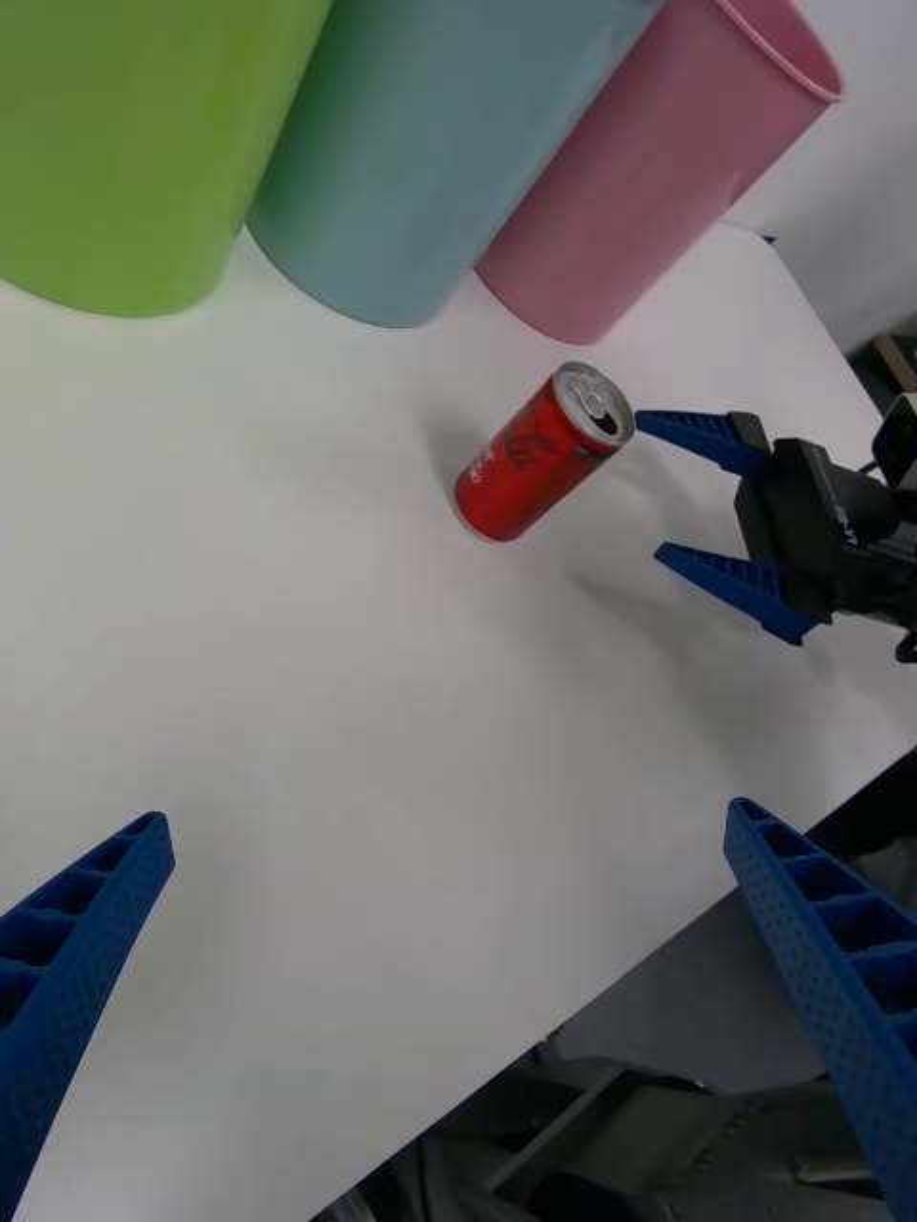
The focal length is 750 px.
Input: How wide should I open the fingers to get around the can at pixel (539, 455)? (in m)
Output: Something like 0.050 m.
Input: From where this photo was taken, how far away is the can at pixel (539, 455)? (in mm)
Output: I'd estimate 387 mm.
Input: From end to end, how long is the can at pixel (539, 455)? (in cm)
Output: About 11.2 cm.
